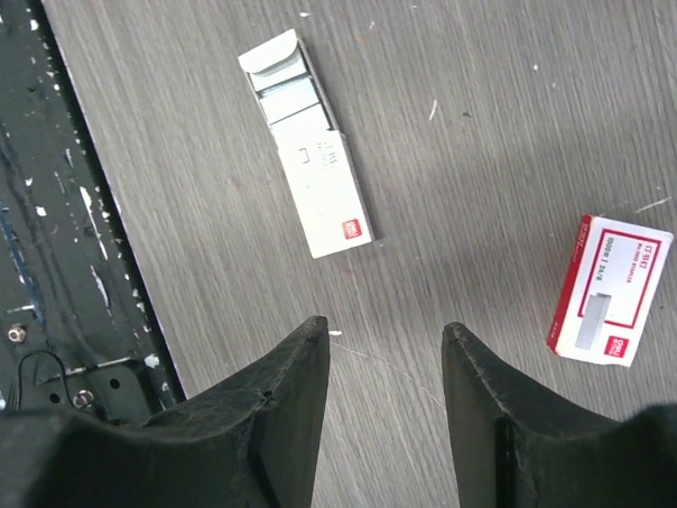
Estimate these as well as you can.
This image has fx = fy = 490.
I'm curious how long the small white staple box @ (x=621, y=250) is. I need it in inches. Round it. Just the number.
3

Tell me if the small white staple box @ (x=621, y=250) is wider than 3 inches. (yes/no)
no

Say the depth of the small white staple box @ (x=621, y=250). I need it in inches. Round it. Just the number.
9

